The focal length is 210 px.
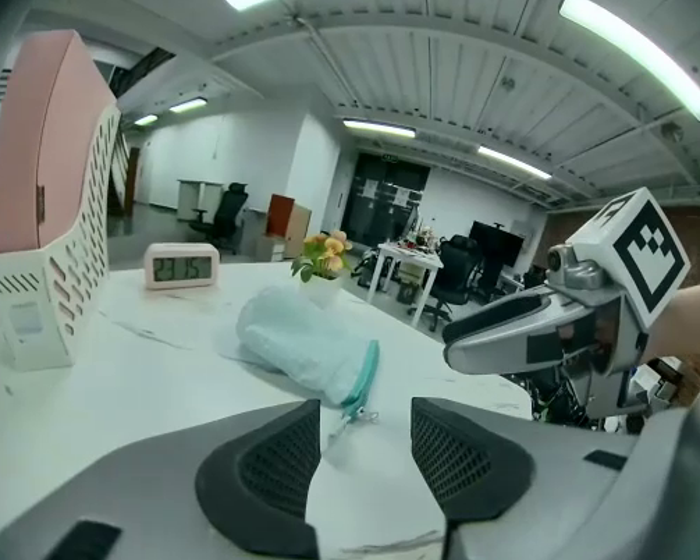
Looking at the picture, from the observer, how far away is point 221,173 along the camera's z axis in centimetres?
328.1

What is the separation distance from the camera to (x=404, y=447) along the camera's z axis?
0.159 meters

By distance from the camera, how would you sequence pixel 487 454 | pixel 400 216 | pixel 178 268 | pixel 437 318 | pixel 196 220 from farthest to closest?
1. pixel 400 216
2. pixel 196 220
3. pixel 437 318
4. pixel 178 268
5. pixel 487 454

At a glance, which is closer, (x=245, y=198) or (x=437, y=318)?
(x=437, y=318)

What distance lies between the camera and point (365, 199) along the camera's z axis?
15.751ft

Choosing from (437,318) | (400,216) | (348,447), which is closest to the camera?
(348,447)

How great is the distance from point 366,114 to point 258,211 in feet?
8.017

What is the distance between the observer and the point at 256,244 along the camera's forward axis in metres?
2.928

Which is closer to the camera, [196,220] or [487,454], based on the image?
[487,454]

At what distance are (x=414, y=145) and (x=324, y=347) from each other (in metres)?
4.642

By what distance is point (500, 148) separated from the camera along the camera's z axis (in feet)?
8.772

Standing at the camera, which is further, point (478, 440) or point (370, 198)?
point (370, 198)

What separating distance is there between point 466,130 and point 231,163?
395.4 centimetres

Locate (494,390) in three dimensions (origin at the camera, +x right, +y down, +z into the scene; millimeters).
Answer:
(229, 174, 262)

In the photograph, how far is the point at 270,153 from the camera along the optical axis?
3.028m

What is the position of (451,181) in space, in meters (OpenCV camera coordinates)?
(2.245, -2.253, 4.234)

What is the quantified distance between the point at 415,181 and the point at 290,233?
306.4 cm

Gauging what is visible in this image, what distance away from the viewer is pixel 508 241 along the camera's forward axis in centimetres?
369.8

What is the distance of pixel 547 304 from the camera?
114 millimetres

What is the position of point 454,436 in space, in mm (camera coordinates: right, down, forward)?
(44, 66, 69)

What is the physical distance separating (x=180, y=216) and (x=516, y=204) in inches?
269.61

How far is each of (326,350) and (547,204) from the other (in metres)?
5.693

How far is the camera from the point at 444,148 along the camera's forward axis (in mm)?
3546
